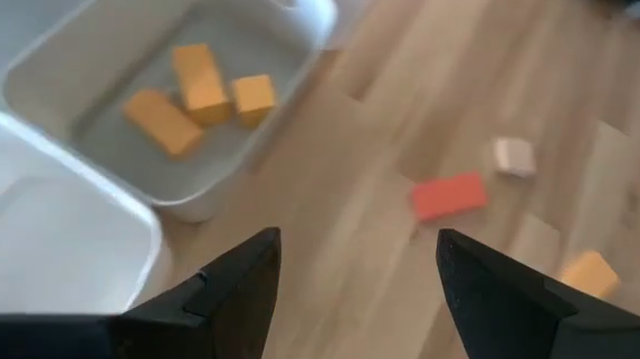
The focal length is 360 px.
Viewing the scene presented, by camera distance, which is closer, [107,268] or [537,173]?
[107,268]

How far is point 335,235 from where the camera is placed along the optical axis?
0.286 meters

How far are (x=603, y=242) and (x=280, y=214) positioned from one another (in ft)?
0.952

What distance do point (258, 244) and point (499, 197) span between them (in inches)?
11.27

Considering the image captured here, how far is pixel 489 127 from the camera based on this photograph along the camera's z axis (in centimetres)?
34.2

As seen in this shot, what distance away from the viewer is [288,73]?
12.88 inches

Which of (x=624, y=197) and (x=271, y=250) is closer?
(x=271, y=250)

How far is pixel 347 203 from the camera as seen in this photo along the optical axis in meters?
0.297

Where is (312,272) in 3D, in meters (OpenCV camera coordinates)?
(-0.006, 0.071, 0.274)

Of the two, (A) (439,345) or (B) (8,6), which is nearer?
(A) (439,345)

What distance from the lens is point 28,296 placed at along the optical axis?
0.244 meters

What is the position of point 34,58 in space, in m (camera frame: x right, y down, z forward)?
(-0.174, -0.074, 0.225)

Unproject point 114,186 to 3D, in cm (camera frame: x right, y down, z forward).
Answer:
(-11.2, 0.4, 20.0)

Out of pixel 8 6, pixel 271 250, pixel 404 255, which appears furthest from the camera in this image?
pixel 8 6

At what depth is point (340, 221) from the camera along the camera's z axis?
11.45 inches

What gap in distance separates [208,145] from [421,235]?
0.189 metres

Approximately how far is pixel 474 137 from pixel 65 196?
0.341 m

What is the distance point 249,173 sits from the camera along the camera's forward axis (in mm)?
295

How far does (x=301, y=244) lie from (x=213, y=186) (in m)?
0.090

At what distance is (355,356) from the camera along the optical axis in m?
0.257

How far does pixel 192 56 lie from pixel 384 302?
0.807 ft

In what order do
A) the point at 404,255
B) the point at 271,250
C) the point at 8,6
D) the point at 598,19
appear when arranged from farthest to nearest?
the point at 598,19 > the point at 8,6 > the point at 404,255 > the point at 271,250

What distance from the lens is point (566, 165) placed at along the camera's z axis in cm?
33.9
